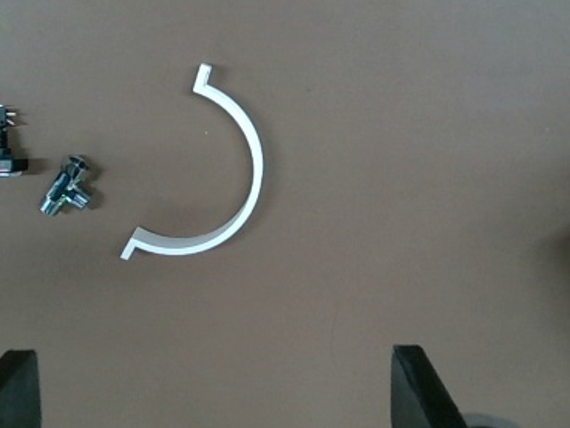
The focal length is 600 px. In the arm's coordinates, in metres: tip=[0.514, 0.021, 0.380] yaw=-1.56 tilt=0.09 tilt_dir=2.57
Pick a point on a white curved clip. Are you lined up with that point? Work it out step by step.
White curved clip: pixel (144, 240)
Spot straight below the gripper: (267, 132)
Offset right in the picture ~ -0.116 m
Offset up in the picture ~ -0.097 m
Picture right, in the arm's axes = (cos(yaw), sin(yaw)) = (cos(-1.56), sin(-1.56)) = (0.011, -1.000)
Picture up, in the arm's axes = (-sin(yaw), cos(yaw)) = (1.000, 0.011)
Move = offset right * picture right + offset up * picture up = -0.116 * (0.011, -1.000) + (-0.097) * (1.000, 0.011) = (-0.098, 0.115) m
New position = tip + move = (0.514, 0.021) + (-0.098, 0.115) = (0.416, 0.136) m
Length of the move = sqrt((-0.098)**2 + 0.115**2) = 0.151 m
Lined up (within 0.02 m)? 0.151 >= 0.02, so no
